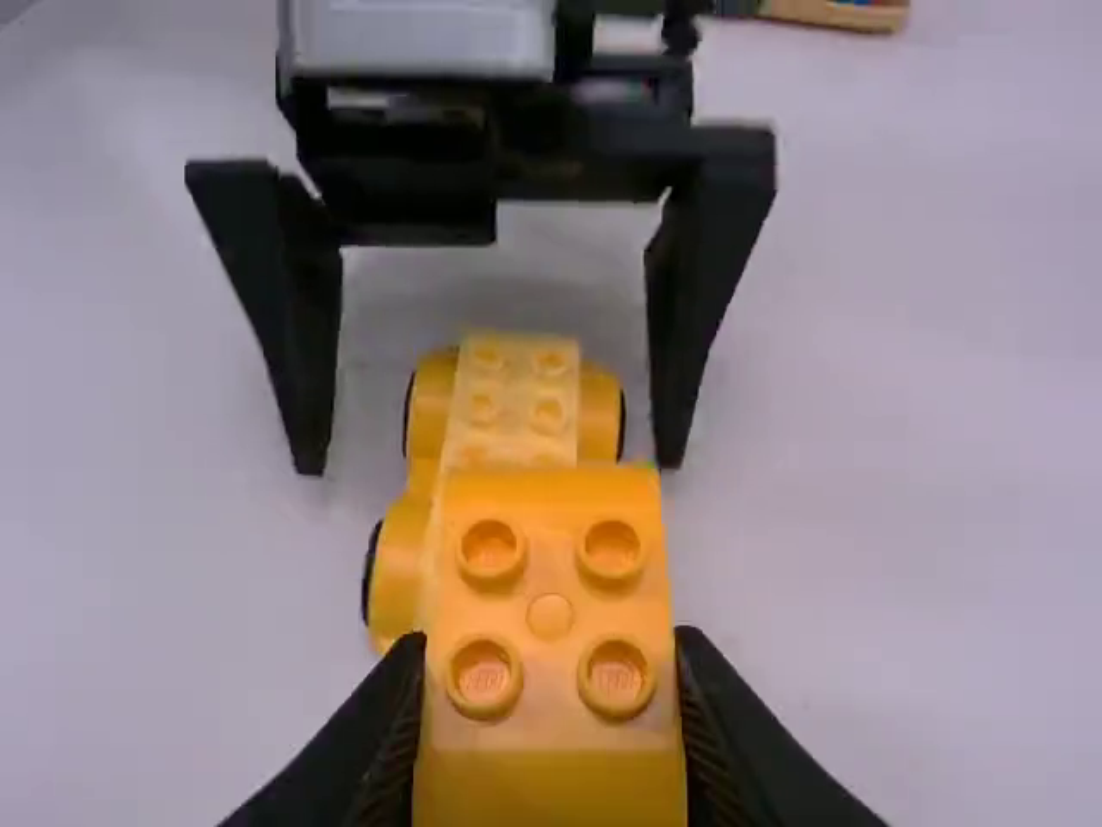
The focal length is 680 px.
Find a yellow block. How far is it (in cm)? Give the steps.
Location: (553, 722)
Opposite edges: (427, 646), (672, 646)
Span in pixels = 672 - 427 = 245 px
Physical span ≈ 3.1 cm
Depth = focal length × physical span / span in pixels = 680 × 3.1 / 245 = 8.6 cm
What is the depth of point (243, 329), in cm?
22.7
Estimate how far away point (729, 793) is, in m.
0.066
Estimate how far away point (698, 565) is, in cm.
18.9
